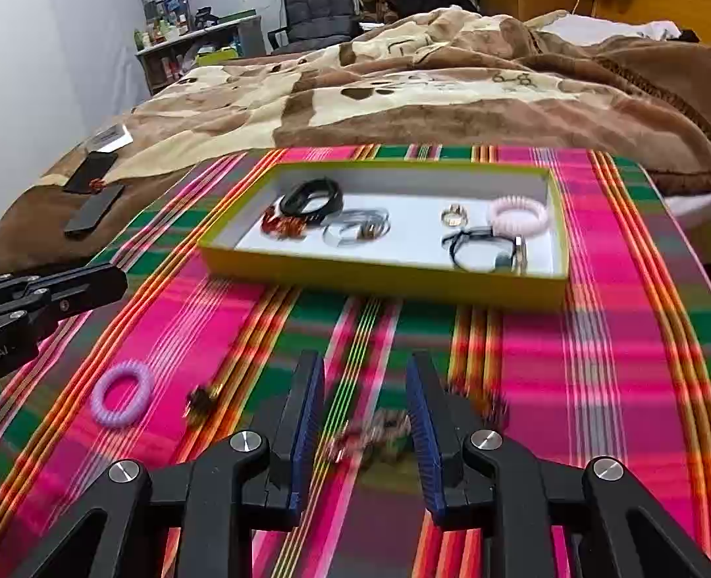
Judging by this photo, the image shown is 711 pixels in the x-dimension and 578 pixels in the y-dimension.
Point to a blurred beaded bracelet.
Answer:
(372,436)

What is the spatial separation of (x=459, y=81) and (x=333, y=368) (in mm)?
861

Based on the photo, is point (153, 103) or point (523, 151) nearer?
point (523, 151)

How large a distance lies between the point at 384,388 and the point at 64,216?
2.357 ft

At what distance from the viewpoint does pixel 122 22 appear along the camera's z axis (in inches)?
69.69

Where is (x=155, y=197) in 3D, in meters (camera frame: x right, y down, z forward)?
(-0.332, -0.147, 0.599)

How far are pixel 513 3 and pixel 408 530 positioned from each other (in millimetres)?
2211

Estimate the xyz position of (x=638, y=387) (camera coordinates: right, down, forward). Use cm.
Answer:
(16.6, 6.1, 19.2)

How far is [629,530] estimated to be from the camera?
49 millimetres

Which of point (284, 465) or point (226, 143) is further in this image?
point (226, 143)

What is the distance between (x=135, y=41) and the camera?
1938mm

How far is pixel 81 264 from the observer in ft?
1.871

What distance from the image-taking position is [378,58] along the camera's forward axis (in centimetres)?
116.7

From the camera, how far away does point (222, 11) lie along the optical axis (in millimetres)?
2184

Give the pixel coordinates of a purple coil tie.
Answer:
(123,392)

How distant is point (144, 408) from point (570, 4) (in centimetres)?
223.3

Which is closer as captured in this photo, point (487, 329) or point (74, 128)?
point (487, 329)

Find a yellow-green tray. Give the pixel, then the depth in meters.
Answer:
[385, 275], 0.270 meters

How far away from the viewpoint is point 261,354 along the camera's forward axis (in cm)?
26.2

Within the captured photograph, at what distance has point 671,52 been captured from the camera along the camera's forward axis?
1.895 ft
